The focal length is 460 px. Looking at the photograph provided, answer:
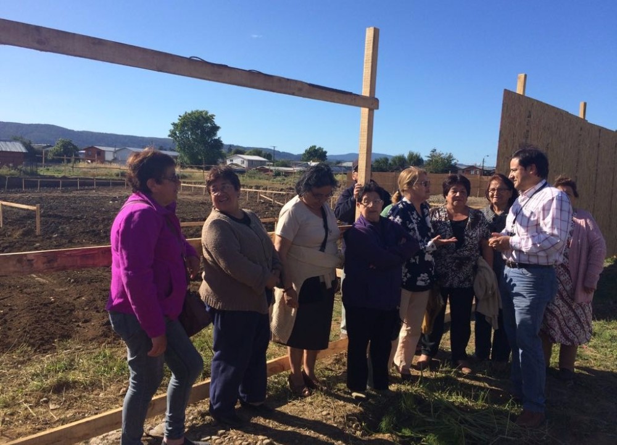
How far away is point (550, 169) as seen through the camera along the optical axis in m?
6.08

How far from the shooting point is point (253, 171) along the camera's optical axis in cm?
5566

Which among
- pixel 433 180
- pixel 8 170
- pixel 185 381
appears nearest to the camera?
pixel 185 381

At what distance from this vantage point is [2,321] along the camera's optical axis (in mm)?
5402

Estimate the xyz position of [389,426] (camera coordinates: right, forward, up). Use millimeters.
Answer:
(528, 3012, -1334)

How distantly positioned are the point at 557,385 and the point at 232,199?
313cm

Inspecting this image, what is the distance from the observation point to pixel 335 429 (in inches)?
118

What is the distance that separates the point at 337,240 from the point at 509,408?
173 cm

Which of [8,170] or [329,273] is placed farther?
[8,170]

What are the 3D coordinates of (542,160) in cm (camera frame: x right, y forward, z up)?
(154, 302, 41)

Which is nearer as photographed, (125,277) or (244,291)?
(125,277)

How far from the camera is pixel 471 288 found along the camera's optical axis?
3930mm

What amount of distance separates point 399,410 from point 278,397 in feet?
2.91

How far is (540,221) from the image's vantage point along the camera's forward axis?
2883 mm

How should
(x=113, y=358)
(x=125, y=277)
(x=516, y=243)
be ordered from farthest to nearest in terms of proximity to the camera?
(x=113, y=358)
(x=516, y=243)
(x=125, y=277)

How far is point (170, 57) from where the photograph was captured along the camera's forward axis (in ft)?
9.31

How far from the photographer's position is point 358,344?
3.30 meters

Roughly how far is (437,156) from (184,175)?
28.8 m

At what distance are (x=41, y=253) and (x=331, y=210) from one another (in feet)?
6.22

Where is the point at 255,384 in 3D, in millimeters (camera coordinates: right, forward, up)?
(-364, 3129, -1104)

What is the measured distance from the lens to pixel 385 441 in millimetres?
2879

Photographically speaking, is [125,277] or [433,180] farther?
[433,180]

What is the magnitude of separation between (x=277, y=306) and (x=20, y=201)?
20478 millimetres
